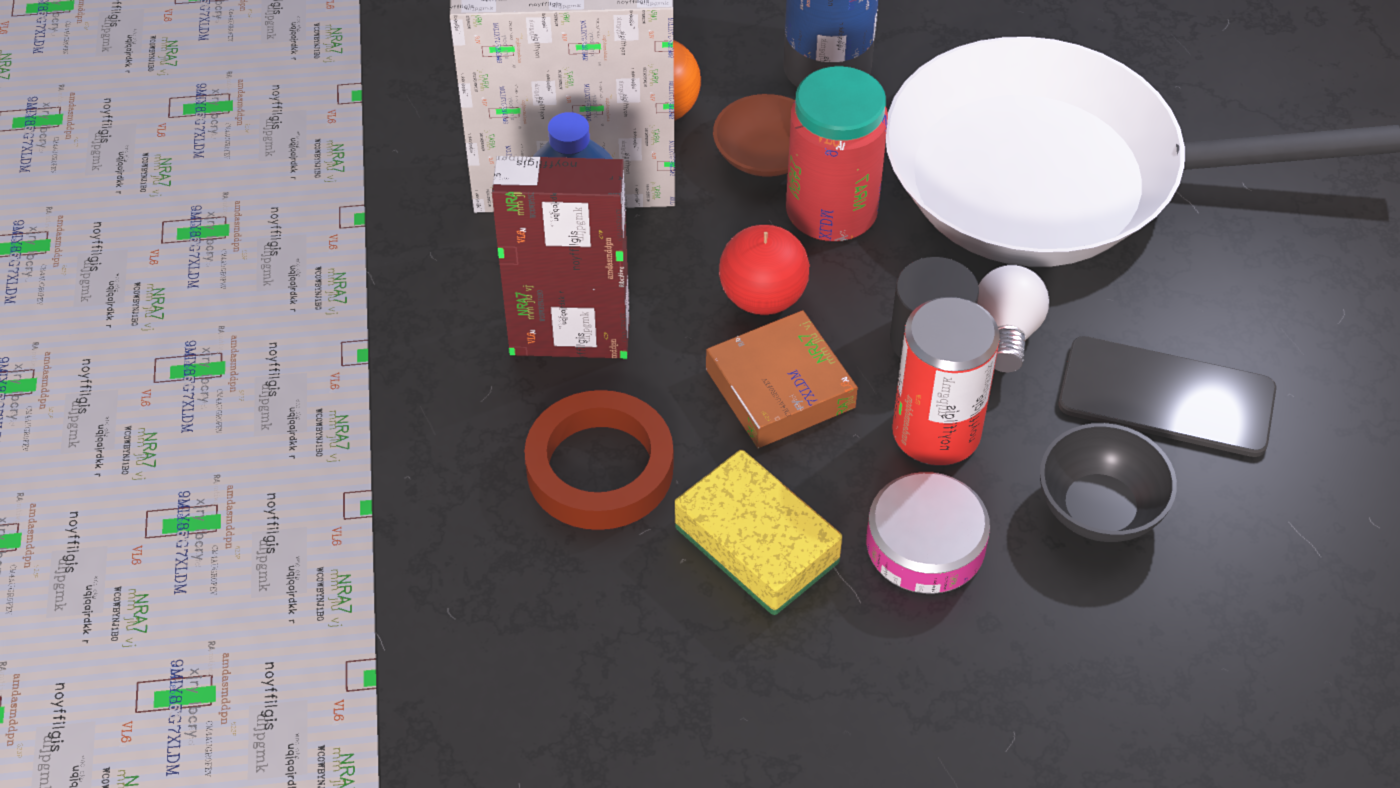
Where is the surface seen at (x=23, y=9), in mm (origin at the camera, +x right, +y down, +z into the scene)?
(-994, -565, 3017)

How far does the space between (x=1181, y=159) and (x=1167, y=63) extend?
6.48 inches

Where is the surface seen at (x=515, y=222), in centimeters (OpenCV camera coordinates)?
(-13.1, -12.1, 145.2)

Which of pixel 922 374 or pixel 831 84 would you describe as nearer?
pixel 922 374

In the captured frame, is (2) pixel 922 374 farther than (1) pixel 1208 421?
No

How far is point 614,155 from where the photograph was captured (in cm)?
161.7

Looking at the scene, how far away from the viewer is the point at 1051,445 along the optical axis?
4.854ft

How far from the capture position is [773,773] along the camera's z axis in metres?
1.361

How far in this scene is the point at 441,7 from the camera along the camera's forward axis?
5.940 ft

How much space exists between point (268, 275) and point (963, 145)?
4.188 ft

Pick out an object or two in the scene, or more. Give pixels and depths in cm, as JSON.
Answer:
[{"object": "jar", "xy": [836, 153], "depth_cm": 155.9}]

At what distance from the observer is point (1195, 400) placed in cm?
154.0

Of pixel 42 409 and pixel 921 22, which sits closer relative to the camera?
pixel 921 22

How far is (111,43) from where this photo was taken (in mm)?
2974

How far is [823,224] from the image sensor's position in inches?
63.94

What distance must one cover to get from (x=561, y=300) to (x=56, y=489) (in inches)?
47.57

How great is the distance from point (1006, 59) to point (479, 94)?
46.2 centimetres

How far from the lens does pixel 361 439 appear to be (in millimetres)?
2547
